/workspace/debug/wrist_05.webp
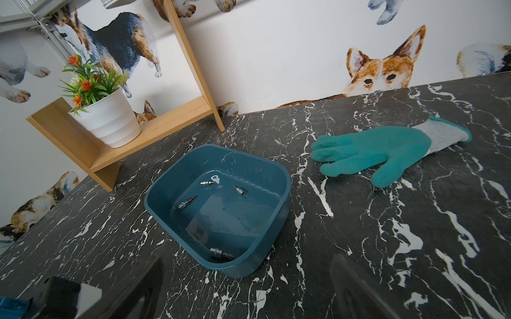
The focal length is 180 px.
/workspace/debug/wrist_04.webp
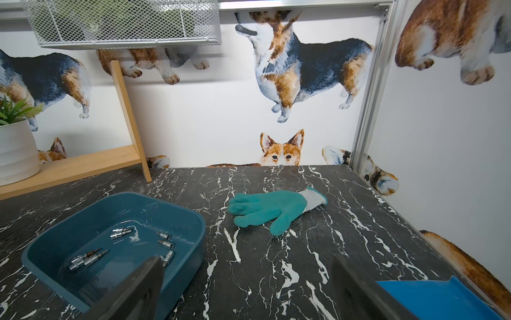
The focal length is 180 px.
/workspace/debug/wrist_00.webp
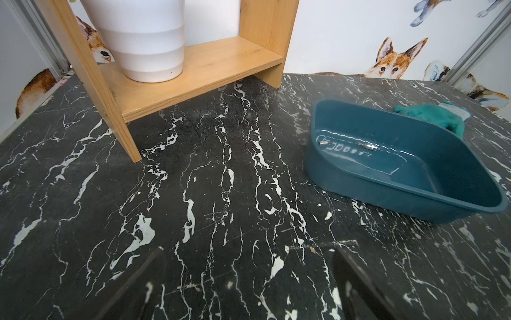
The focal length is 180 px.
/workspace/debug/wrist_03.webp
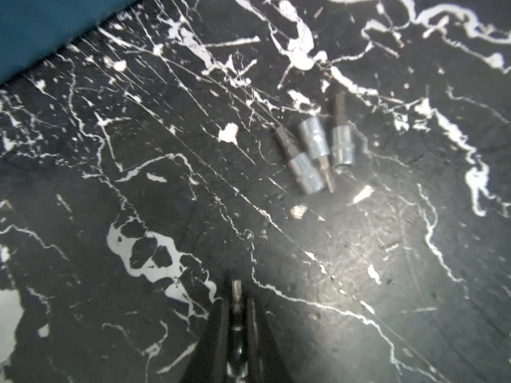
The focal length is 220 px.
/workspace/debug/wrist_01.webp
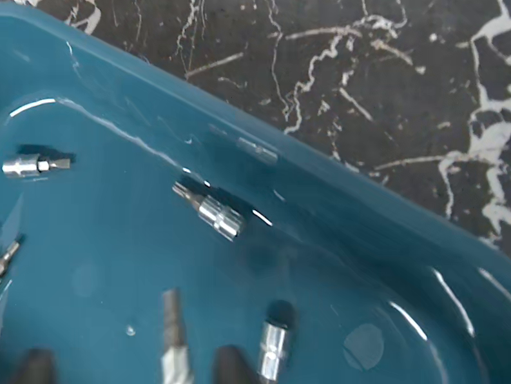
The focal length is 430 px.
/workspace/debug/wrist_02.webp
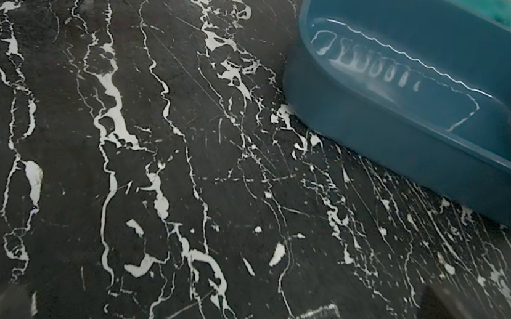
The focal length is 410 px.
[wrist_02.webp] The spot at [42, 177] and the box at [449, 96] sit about 35.2 cm from each other.
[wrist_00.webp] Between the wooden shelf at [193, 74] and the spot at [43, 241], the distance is 27.6 cm.
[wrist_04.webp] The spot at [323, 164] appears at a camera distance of 63.1 cm.
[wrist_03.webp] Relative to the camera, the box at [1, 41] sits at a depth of 9.3 cm.
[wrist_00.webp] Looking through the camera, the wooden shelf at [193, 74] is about 30.9 cm away.
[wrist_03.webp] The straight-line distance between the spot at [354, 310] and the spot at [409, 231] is 4.2 cm.
